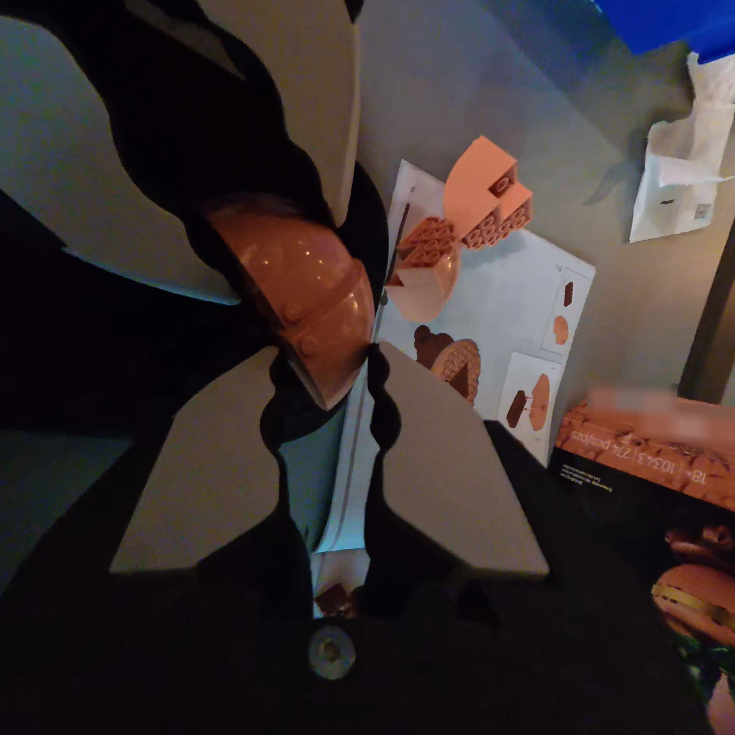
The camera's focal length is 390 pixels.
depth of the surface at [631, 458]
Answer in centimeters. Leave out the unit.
26.9
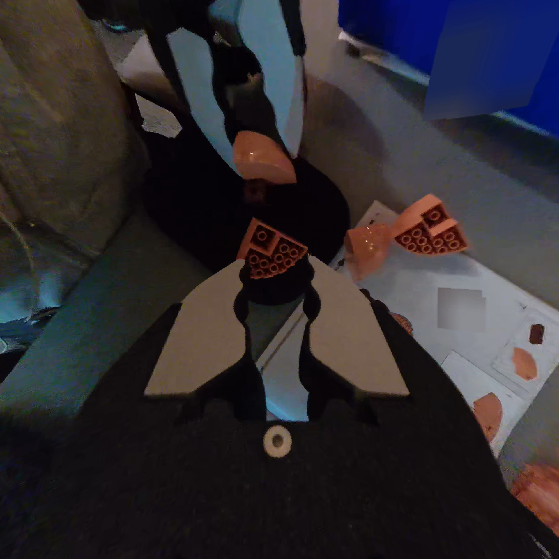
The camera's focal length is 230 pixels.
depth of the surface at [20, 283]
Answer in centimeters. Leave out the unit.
18.0
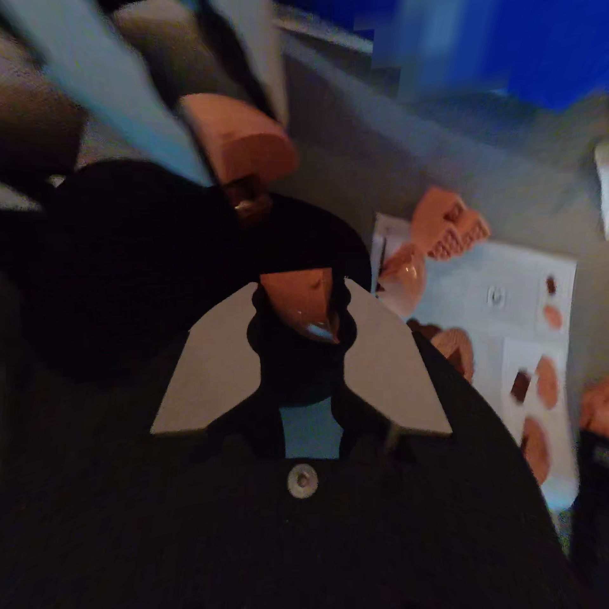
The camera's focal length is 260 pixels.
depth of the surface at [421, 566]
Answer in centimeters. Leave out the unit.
4.0
